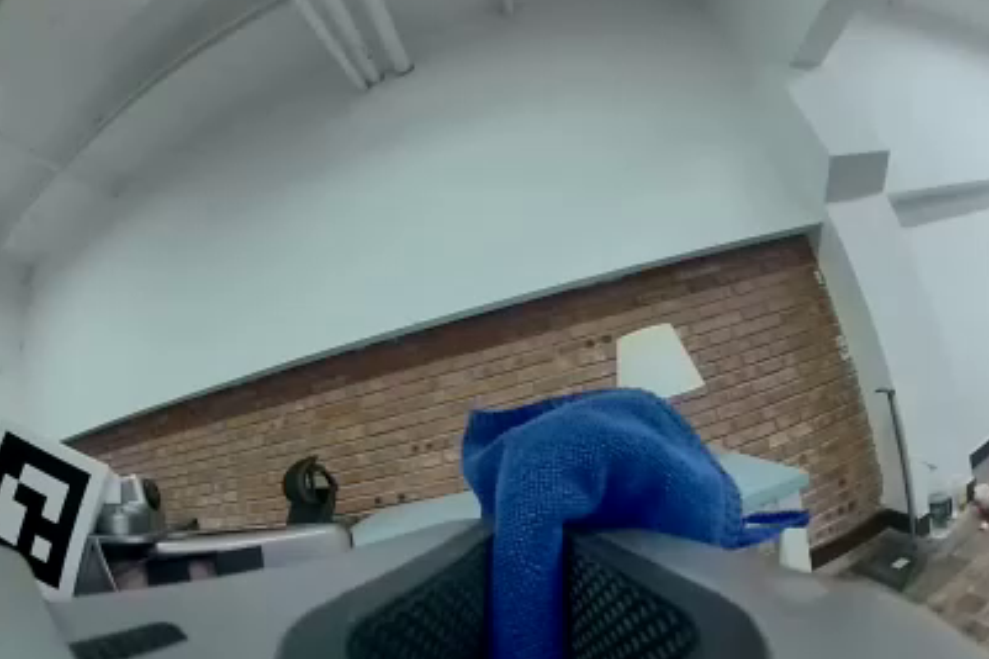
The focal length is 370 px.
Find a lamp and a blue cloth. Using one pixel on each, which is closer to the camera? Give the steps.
Lamp: pixel (652, 356), depth: about 84.7 cm
Blue cloth: pixel (603, 457), depth: about 9.8 cm
Comparison: 9.8 < 84.7
Answer: blue cloth
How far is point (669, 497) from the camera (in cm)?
10.1
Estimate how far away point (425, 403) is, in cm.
149.4
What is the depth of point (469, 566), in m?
0.09
